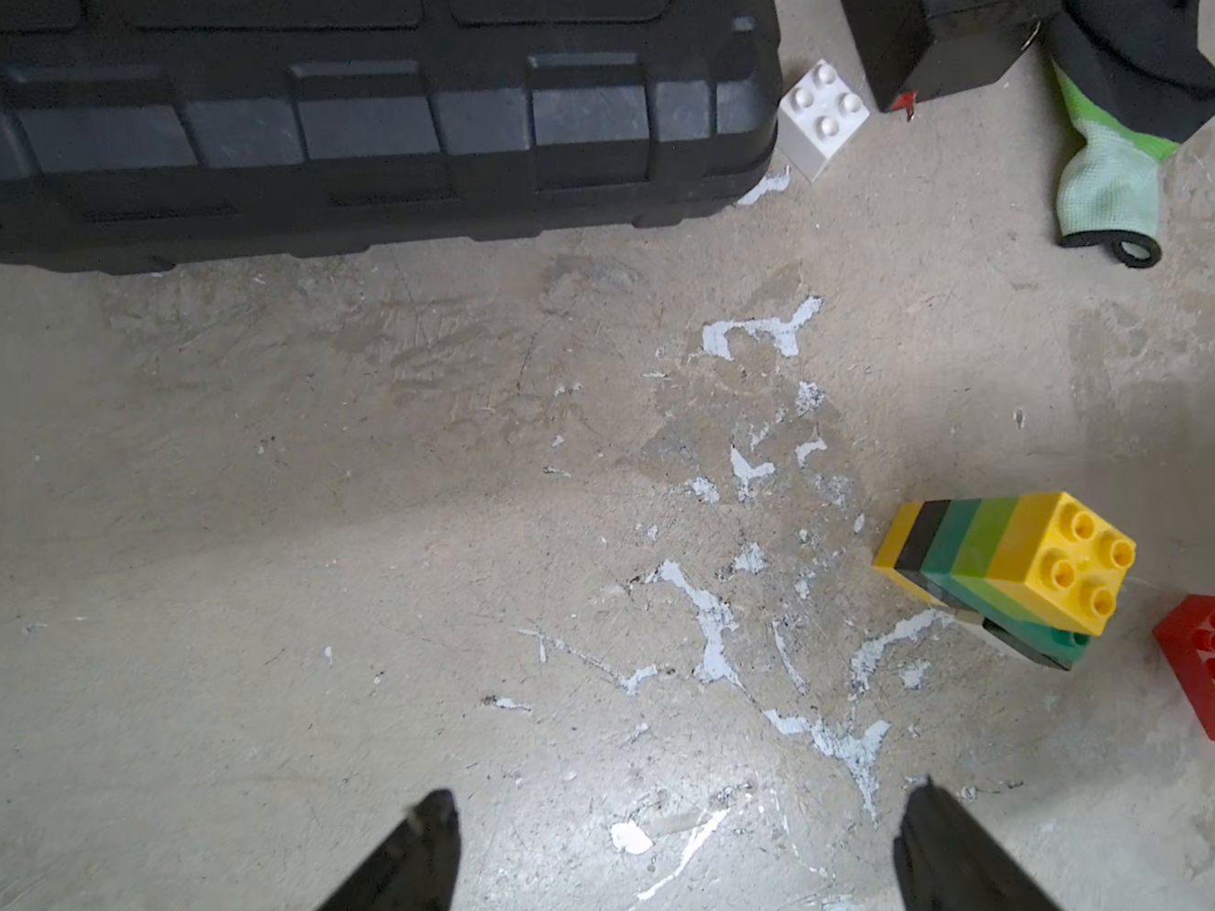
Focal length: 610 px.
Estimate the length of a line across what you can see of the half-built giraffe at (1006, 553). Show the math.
Actual span ≈ 8.5 cm
Edge pixels: (915, 503), (1114, 612)
Span in the image = √((1114 − 915)² + (612 − 503)²) = 227 px
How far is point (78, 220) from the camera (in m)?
0.179
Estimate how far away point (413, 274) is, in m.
0.249
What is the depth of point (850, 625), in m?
0.277
